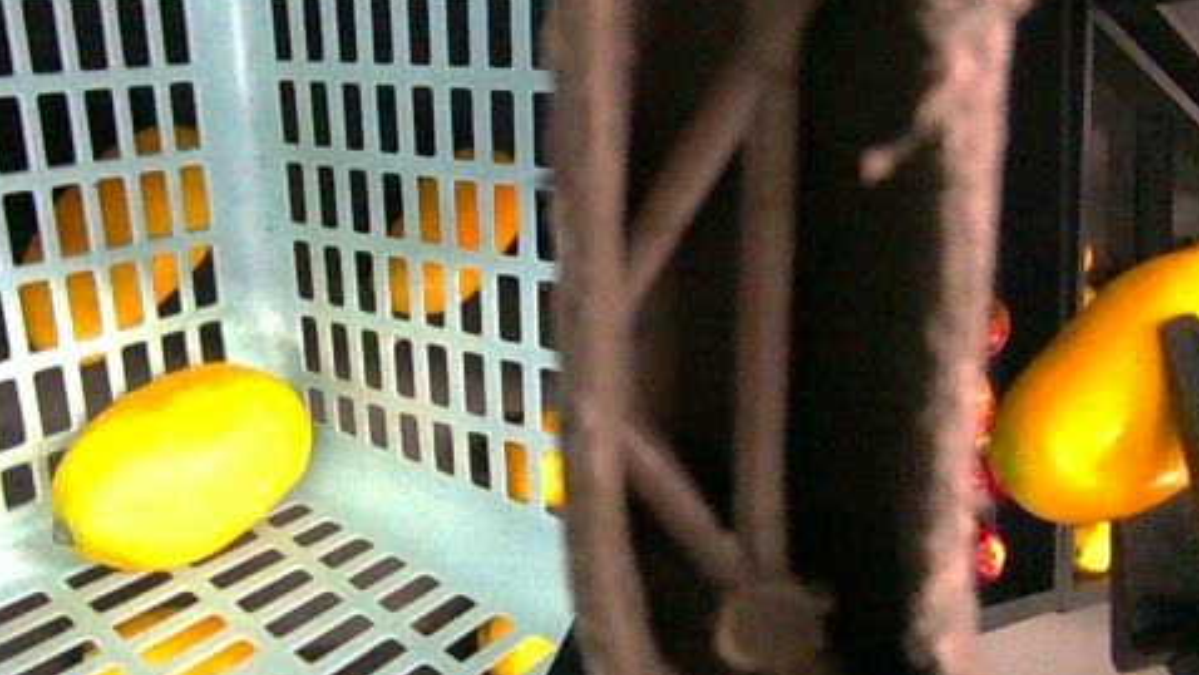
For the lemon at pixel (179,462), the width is 0.057 m.
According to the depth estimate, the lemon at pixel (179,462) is 0.303 m from the camera.
